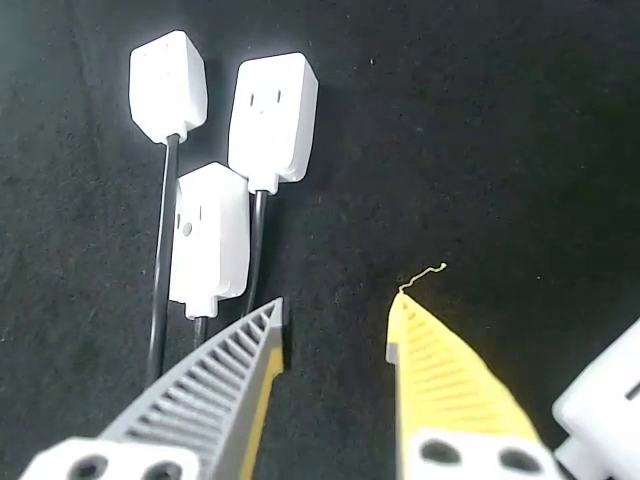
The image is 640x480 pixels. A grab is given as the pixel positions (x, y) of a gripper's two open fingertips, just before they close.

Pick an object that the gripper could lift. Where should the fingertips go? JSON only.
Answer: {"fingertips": [[161, 191], [347, 112]]}

